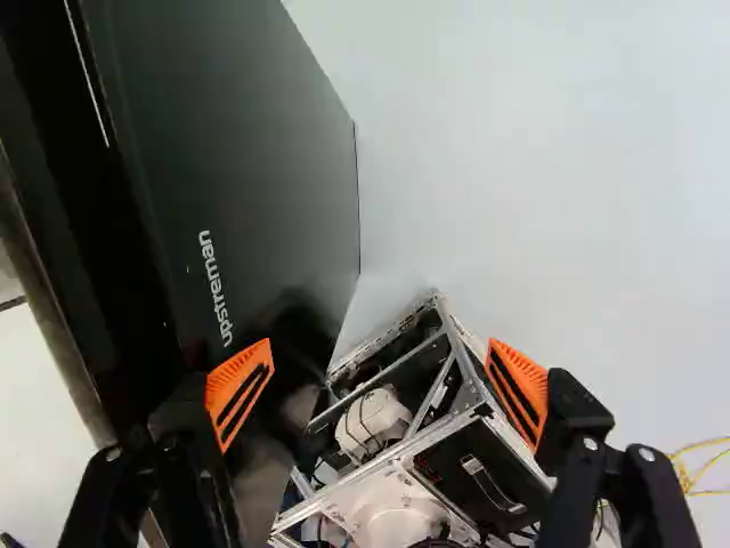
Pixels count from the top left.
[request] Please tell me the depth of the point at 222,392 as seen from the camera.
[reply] about 12.8 centimetres
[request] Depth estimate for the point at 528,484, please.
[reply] about 47.3 centimetres
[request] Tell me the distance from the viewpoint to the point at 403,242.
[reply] about 88.6 centimetres
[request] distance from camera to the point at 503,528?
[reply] about 52.4 centimetres
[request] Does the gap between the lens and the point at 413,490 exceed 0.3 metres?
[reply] yes
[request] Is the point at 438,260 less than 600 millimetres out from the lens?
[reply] no
